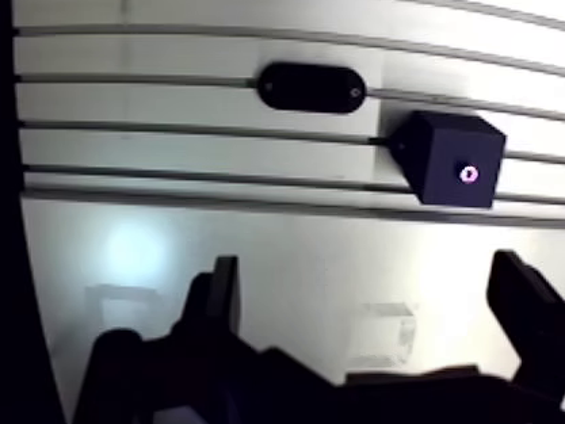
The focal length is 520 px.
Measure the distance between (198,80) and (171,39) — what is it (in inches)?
1.93

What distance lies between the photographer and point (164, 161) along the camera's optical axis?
523mm

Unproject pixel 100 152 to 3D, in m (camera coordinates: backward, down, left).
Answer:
(-0.517, -0.062, 0.189)

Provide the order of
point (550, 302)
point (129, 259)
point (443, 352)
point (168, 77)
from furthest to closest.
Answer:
1. point (443, 352)
2. point (129, 259)
3. point (168, 77)
4. point (550, 302)

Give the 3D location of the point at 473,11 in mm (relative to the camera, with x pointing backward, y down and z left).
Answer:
(-466, -199, -191)

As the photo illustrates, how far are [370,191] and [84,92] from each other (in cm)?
31.4

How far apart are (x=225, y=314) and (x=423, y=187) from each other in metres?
0.366

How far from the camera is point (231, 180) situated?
536 millimetres

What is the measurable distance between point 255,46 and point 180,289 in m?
0.278

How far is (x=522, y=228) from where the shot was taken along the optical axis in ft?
1.825

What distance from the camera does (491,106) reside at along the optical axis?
509mm

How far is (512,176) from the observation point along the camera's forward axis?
537mm

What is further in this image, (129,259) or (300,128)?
(129,259)

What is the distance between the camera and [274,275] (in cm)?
57.1

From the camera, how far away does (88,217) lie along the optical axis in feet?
1.751

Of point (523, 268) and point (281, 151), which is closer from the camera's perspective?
point (523, 268)

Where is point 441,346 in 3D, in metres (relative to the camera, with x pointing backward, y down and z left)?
(-0.626, 0.171, -0.202)

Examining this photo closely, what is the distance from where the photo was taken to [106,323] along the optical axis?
0.592m

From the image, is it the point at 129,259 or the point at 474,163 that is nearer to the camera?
the point at 474,163

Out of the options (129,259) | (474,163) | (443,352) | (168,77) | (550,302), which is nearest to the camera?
(550,302)

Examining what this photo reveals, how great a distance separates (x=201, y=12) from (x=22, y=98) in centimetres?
21.0

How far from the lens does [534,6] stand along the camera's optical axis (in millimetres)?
459

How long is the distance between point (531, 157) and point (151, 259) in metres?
0.439
